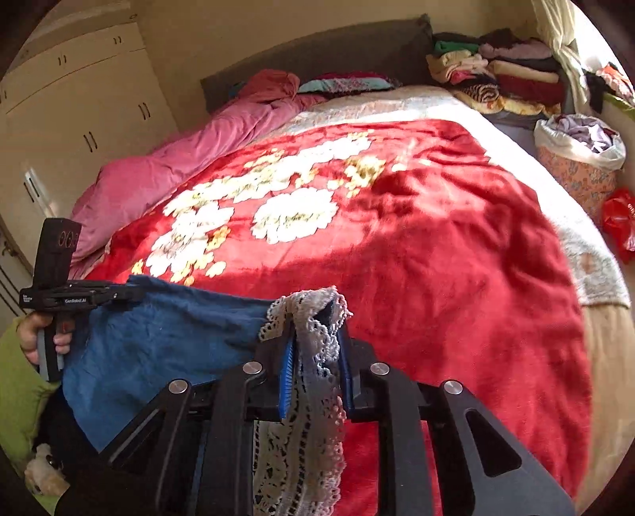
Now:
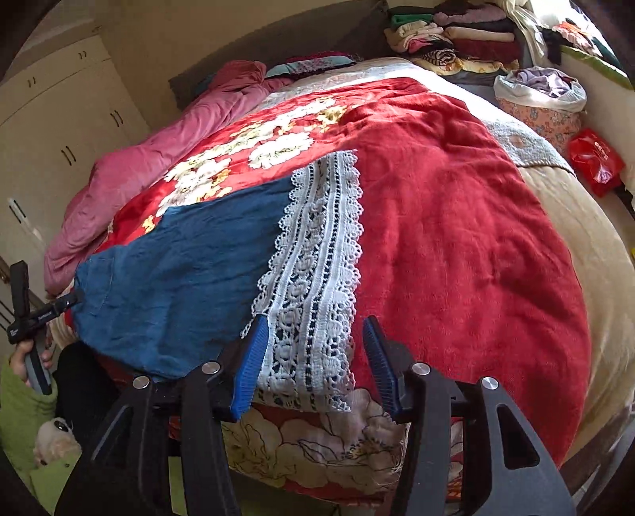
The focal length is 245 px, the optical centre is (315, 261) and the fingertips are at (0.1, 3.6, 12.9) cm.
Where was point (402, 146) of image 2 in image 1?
[456, 270]
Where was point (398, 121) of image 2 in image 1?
[455, 218]
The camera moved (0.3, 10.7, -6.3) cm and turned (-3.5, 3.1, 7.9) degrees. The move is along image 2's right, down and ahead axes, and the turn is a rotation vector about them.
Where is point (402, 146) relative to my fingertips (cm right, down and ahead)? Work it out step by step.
Match in image 1: (456, 270)
Lens distortion: too large to triangulate
Depth by eye ≈ 23.2 cm
Right of the camera ≈ 9.5 cm
Down from the camera ≈ -12.5 cm
Offset = (right, down, depth) - fingertips = (9.5, -12.5, 23.2) - (0.1, 3.6, 12.9) = (9.4, -16.1, 10.3) cm
Would the fingertips close on that exact spot? no
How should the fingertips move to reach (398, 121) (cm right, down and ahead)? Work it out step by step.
Match in image 1: (455, 218)
Lens distortion: too large to triangulate
Depth by eye ≈ 25.2 cm
Right of the camera ≈ 10.2 cm
Down from the camera ≈ -17.2 cm
Offset = (right, down, depth) - fingertips = (10.2, -17.2, 25.2) - (0.1, 3.6, 12.9) = (10.1, -20.8, 12.3) cm
Would the fingertips close on that exact spot? no
